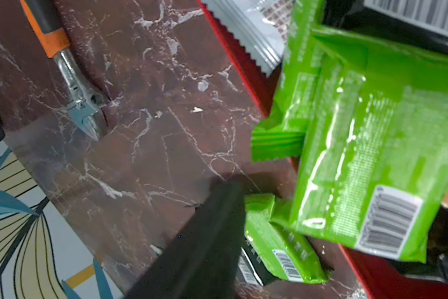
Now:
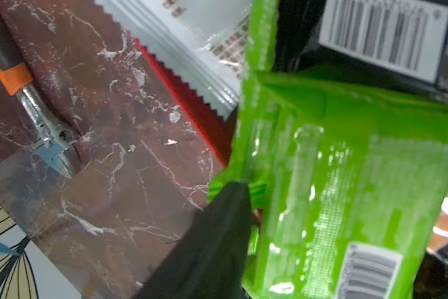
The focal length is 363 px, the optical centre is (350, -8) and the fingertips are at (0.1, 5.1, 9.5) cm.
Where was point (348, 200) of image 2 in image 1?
[380, 145]
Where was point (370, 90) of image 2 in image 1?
[408, 46]
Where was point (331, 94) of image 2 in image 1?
[372, 49]
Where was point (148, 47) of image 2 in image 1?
[207, 5]
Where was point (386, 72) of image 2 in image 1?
[423, 32]
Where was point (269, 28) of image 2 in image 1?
out of view
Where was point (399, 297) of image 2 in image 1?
[416, 240]
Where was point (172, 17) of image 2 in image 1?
out of view
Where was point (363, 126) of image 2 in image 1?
[399, 78]
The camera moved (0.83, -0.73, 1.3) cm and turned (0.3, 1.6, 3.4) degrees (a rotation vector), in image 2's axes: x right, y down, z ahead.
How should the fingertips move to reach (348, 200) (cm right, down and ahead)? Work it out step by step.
In image 1: (380, 145)
Lens distortion: small
Corrected for the turn = (380, 145) rotated by (-0.3, -1.6, -3.4) degrees = (379, 145)
Shift in y = 145 - 200 = -55 px
Pixels from centre = 145 - (-8) = 153 px
Depth = (focal length * move down - pixels from centre * move ahead) / shift = (363 * (-0.73) - 153 * 1.3) / (-55) = (-264.99 - 198.9) / (-55) = -463.89 / (-55) = 8.4 cm
Right of the camera ≈ 0.0 cm
Down from the camera ≈ 4.5 cm
From the fingertips = (right, down, depth) - fingertips = (0.0, 4.5, 8.4) - (0.1, 5.1, 9.5) = (-0.1, -0.6, -1.1) cm
Between the fingers? yes
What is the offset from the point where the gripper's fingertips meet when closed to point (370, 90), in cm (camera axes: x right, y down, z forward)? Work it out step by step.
In image 1: (408, 46)
Lens distortion: small
Corrected for the turn = (408, 46) rotated by (-0.3, -1.6, -3.4) degrees = (401, 44)
Shift in y = 44 - 90 = -46 px
Pixels from centre = 44 - (-8) = 52 px
Depth = (focal length * move down - pixels from centre * move ahead) / shift = (363 * (-0.73) - 52 * 1.3) / (-46) = (-264.99 - 67.6) / (-46) = -332.59 / (-46) = 7.2 cm
Right of the camera ≈ 0.4 cm
Down from the camera ≈ 1.8 cm
From the fingertips = (right, down, depth) - fingertips = (0.4, 1.8, 7.2) - (0.1, 5.1, 9.5) = (0.3, -3.3, -2.3) cm
Between the fingers? no
